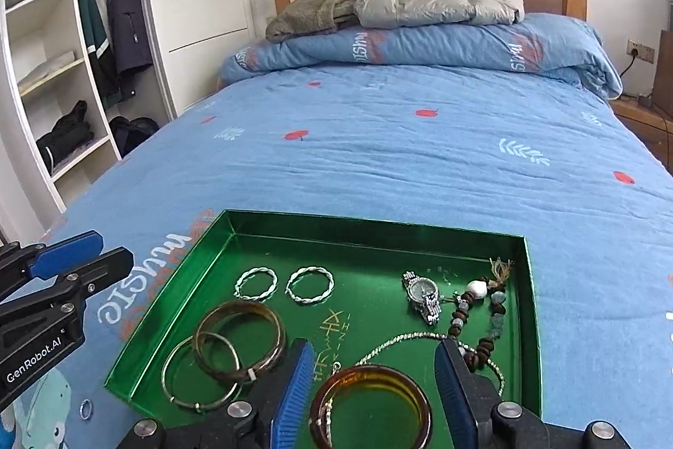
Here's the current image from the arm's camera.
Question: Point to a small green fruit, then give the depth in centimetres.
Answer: I can't tell, because I don't see any small green fruit.

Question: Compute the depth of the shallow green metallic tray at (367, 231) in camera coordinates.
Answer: Approx. 29.7 centimetres

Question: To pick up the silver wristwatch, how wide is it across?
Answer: Approx. 2.4 centimetres

